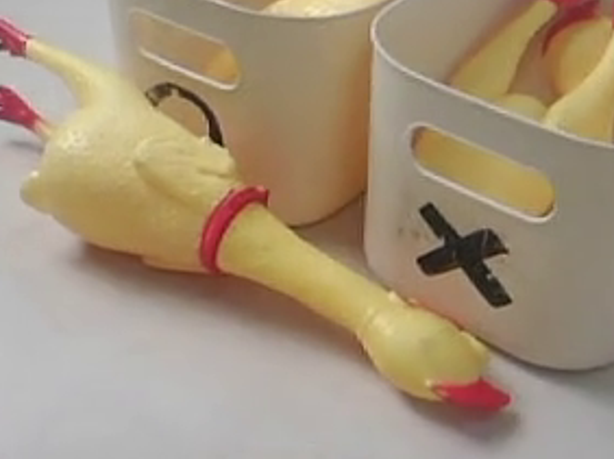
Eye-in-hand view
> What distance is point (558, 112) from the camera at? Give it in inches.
It's 23.4 in away.
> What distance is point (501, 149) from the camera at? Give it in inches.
It's 18.6 in away.
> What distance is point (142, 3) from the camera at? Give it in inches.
It's 22.7 in away.
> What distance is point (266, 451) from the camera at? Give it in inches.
It's 19.3 in away.
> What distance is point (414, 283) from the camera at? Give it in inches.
It's 22.0 in away.
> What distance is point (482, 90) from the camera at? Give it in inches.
It's 24.1 in away.
